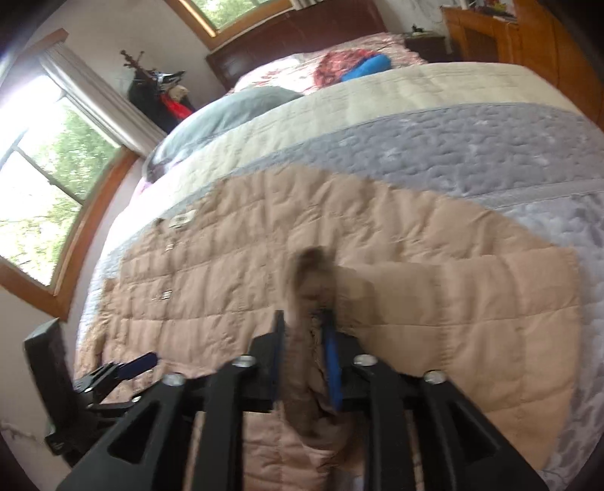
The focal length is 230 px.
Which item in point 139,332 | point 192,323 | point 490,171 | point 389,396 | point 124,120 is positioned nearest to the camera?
point 389,396

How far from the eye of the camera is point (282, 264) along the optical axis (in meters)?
0.194

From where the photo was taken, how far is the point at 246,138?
1.296 ft

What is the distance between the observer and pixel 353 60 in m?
0.894

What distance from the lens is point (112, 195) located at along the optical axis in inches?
49.86

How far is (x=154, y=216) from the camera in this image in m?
0.453

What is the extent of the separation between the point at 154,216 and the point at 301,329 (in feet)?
1.636

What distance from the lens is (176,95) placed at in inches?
60.43

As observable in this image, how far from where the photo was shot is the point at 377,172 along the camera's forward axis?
0.206 m

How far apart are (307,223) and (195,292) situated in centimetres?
14.5

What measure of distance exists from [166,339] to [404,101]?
43.0 cm

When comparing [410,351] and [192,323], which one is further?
[192,323]

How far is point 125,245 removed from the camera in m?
0.492

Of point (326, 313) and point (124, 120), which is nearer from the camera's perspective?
point (326, 313)

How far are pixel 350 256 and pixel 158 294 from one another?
262 mm

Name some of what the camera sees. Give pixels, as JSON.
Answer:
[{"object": "cuff", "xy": [310, 272]}]

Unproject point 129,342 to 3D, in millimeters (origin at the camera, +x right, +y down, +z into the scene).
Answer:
(-265, 130, 267)

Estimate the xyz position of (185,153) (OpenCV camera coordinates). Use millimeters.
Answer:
(-464, -414, 770)
